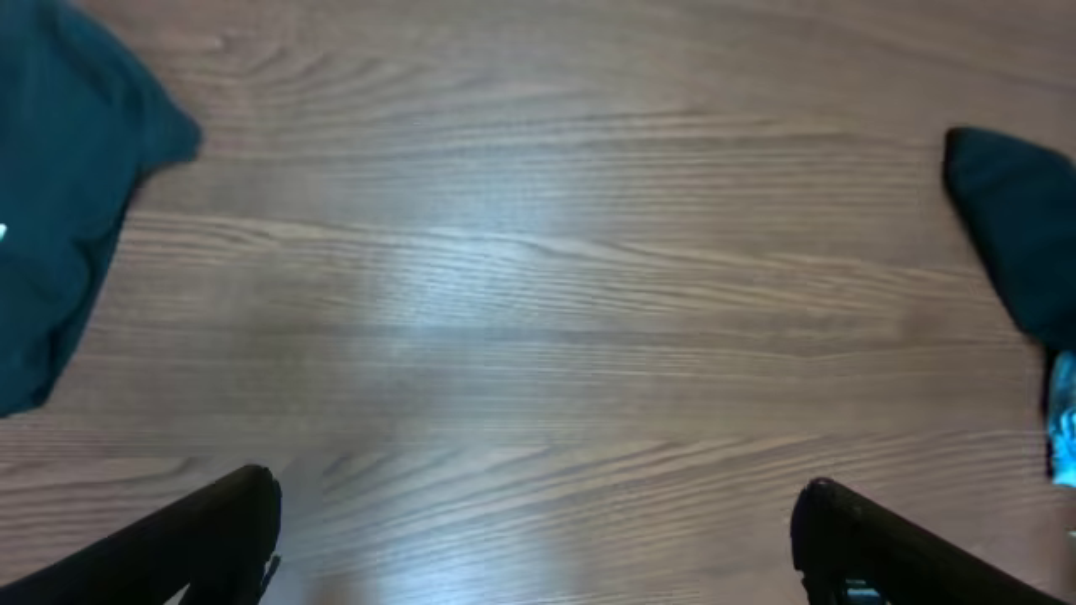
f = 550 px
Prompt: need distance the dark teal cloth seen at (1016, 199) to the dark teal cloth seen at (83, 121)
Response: 0.764 m.

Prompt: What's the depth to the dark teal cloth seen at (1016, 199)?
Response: 0.531 m.

